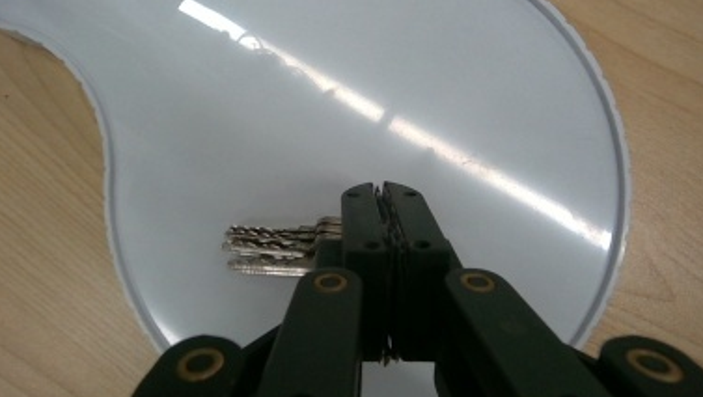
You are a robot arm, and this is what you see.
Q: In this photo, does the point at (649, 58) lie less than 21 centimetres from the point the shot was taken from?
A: Yes.
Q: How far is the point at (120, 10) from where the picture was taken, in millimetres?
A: 139 millimetres.
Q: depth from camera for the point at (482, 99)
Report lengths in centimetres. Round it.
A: 13 centimetres.
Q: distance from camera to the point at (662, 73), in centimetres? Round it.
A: 13 centimetres.
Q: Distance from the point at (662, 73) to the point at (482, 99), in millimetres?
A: 62 millimetres.
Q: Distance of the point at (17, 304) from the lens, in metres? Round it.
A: 0.15 metres.
